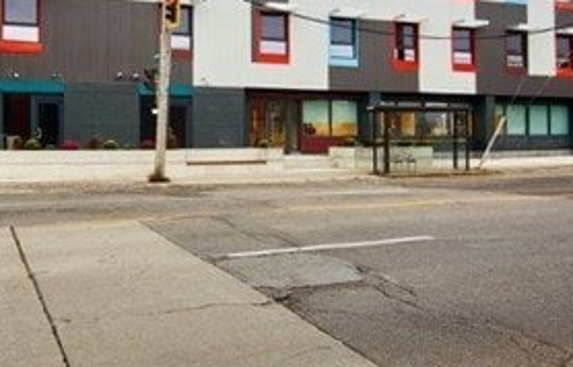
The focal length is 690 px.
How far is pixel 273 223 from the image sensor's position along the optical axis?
1173 cm

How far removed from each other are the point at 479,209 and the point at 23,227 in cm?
844

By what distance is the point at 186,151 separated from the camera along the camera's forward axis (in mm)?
23876

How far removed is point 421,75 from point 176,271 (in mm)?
27982

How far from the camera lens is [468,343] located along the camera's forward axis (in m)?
6.04

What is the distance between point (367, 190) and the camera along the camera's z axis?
17.7 meters

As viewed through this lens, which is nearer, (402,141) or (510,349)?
(510,349)

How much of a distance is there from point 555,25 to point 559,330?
119 feet

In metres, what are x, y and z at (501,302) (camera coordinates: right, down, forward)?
(2.04, 1.11, 7.37)

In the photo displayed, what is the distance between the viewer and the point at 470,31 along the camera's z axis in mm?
36128

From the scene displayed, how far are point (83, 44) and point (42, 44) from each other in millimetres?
1557

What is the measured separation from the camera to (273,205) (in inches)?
562

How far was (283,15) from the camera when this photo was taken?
30011 mm

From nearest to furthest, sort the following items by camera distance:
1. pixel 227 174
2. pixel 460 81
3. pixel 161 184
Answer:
pixel 161 184 < pixel 227 174 < pixel 460 81

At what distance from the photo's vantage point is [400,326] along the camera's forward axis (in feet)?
21.0

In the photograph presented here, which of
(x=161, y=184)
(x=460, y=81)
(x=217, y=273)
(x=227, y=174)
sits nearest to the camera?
(x=217, y=273)

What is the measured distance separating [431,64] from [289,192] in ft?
64.0

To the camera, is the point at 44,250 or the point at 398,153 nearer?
the point at 44,250

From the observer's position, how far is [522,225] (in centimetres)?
1211

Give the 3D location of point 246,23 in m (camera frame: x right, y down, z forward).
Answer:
(-1.70, -6.76, 28.80)

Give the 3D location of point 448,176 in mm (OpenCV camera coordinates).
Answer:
(5215, -346, 24221)

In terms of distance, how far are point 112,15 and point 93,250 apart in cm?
1804

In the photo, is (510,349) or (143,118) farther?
(143,118)
